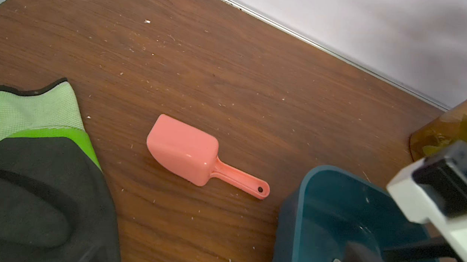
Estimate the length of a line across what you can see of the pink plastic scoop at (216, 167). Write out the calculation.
True span ≈ 15.4 cm
Opposite edges: (150, 132), (268, 194)
Apparent span = sqrt((268 - 150)^2 + (194 - 132)^2) = 133 px
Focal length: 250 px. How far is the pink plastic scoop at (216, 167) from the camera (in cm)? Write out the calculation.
Distance from the camera = focal length * true span / apparent span = 250 * 15.4 / 133 = 28.9 cm
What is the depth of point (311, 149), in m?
0.372
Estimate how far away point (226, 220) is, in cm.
27.4
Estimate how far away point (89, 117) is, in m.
0.283
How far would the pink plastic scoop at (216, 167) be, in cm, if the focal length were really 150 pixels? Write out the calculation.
Distance from the camera = focal length * true span / apparent span = 150 * 15.4 / 133 = 17.4 cm
